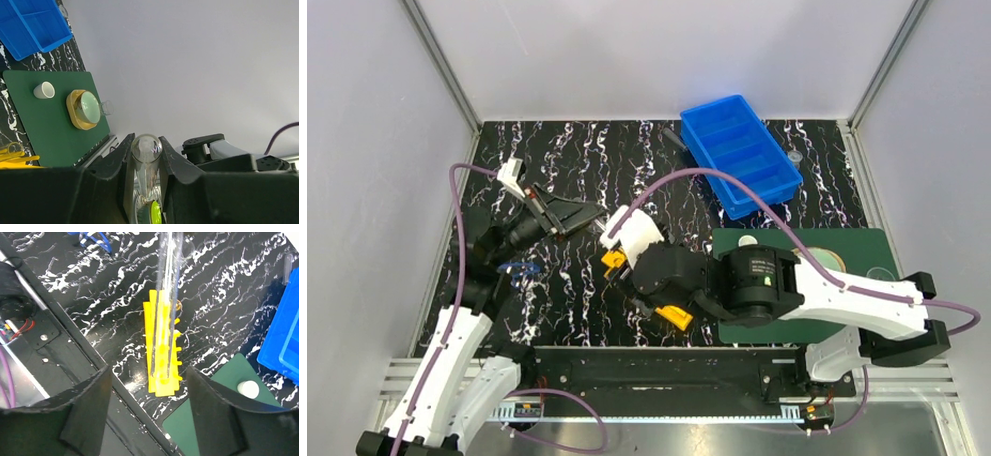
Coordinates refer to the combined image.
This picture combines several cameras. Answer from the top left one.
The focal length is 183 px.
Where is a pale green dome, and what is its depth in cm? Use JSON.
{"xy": [89, 106], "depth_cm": 63.2}
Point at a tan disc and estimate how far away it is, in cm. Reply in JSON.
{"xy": [74, 116], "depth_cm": 59.4}
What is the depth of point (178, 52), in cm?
80.0
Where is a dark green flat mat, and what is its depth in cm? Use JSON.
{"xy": [50, 131], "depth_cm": 51.5}
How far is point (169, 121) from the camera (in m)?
0.875
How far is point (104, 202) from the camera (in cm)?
4.9
